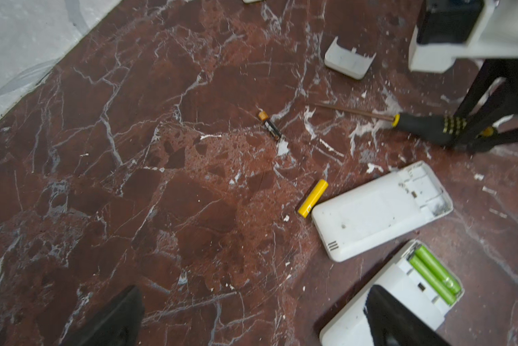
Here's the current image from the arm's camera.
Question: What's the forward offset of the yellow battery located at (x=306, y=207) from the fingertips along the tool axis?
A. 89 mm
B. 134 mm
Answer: B

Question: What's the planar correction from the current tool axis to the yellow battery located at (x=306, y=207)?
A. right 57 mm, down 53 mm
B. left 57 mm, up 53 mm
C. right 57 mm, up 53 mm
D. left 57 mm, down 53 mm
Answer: A

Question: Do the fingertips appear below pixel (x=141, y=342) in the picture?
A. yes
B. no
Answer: B

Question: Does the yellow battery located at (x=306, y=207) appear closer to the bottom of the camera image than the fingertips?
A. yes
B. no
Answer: B

